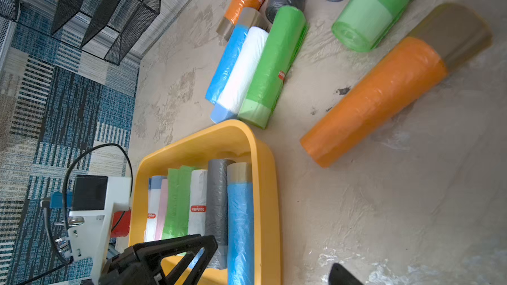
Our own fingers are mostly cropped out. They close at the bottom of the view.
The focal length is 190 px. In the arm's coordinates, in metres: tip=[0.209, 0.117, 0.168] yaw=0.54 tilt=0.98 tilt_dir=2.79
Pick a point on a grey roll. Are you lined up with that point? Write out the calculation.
Grey roll: at (217, 181)
Spot straight below the gripper: (335, 244)
Offset right in the image ≈ -0.147 m
Offset up in the image ≈ 0.076 m
Image right, in the arm's axes = (cos(yaw), sin(yaw)) = (cos(0.54), sin(0.54)) = (0.858, 0.514)
Image up, in the arm's axes = (-sin(yaw), cos(yaw)) = (-0.514, 0.858)
Move = offset right × image right + offset up × image up = -0.147 × (0.858, 0.514) + 0.076 × (-0.514, 0.858) = (-0.165, -0.010) m
Goal = tip + move = (0.209, 0.117) + (-0.165, -0.010) = (0.044, 0.107) m
Length of the move = √((-0.165)² + (-0.010)²) = 0.165 m
Lined up (within 0.02 m)? 0.165 ≥ 0.02, so no
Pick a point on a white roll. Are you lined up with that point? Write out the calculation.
White roll: at (234, 91)
Spot straight below the gripper: (335, 244)
Offset right in the image ≈ -0.114 m
Offset up in the image ≈ 0.208 m
Image right, in the arm's axes = (cos(yaw), sin(yaw)) = (cos(0.54), sin(0.54)) = (0.858, 0.514)
Image up, in the arm's axes = (-sin(yaw), cos(yaw)) = (-0.514, 0.858)
Move = offset right × image right + offset up × image up = -0.114 × (0.858, 0.514) + 0.208 × (-0.514, 0.858) = (-0.205, 0.120) m
Goal = tip + move = (0.209, 0.117) + (-0.205, 0.120) = (0.004, 0.237) m
Length of the move = √((-0.205)² + 0.120²) = 0.238 m
Lined up (within 0.02 m)? 0.238 ≥ 0.02, so no
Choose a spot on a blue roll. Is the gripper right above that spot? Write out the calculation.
Blue roll: at (240, 32)
Spot straight below the gripper: (335, 244)
Offset right in the image ≈ -0.097 m
Offset up in the image ≈ 0.303 m
Image right, in the arm's axes = (cos(yaw), sin(yaw)) = (cos(0.54), sin(0.54)) = (0.858, 0.514)
Image up, in the arm's axes = (-sin(yaw), cos(yaw)) = (-0.514, 0.858)
Move = offset right × image right + offset up × image up = -0.097 × (0.858, 0.514) + 0.303 × (-0.514, 0.858) = (-0.239, 0.210) m
Goal = tip + move = (0.209, 0.117) + (-0.239, 0.210) = (-0.030, 0.327) m
Length of the move = √((-0.239)² + 0.210²) = 0.318 m
Lined up (within 0.02 m)? 0.318 ≥ 0.02, so no
